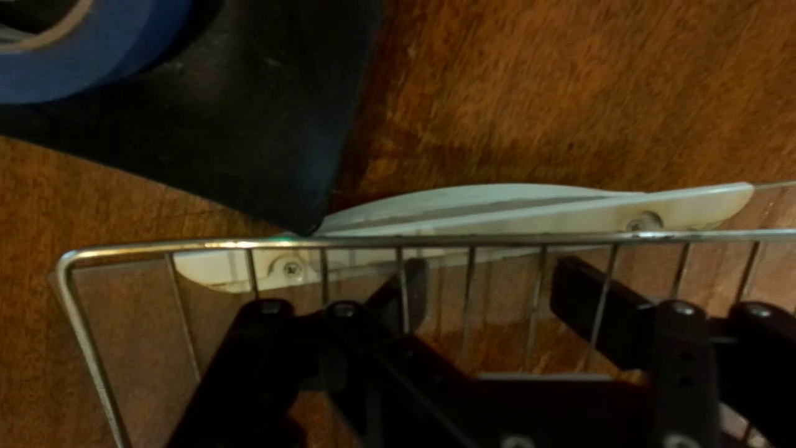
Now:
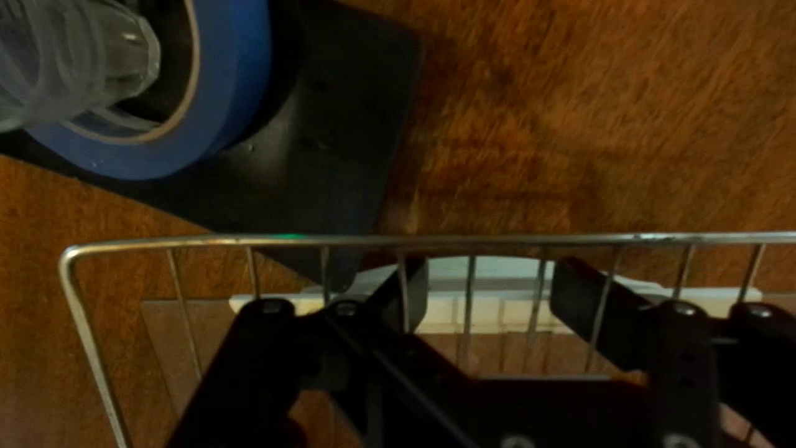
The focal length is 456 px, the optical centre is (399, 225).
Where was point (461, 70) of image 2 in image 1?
out of view
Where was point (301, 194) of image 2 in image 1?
[249, 124]
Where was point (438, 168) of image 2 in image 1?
[408, 94]
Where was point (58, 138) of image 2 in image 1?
out of view
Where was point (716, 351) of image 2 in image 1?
on the gripper
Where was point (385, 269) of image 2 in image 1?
[352, 214]
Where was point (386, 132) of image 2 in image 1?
[353, 41]
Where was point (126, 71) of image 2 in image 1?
out of view
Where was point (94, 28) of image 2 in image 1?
out of view
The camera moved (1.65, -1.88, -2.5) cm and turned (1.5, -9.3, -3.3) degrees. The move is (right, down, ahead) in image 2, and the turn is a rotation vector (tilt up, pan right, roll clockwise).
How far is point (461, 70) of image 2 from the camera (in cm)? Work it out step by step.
Match in image 1: out of view, so can't triangulate
Depth ~ 17.6 cm
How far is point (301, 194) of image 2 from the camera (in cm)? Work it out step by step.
Match in image 1: (249, 124)
Lens distortion: small
Corrected for the turn = (249, 124) rotated by (-1.5, 9.3, 3.3) degrees = (333, 134)
Disparity in y = 134 - 194 = -60 px
Pixels from centre = 134 - 225 = -91 px
Depth = (focal length * move down - pixels from centre * move ahead) / disparity = (456 * (-1.88) - (-91) * (-2.5)) / (-60) = (-857.28 - 227.5) / (-60) = -1084.78 / (-60) = 18.1 cm
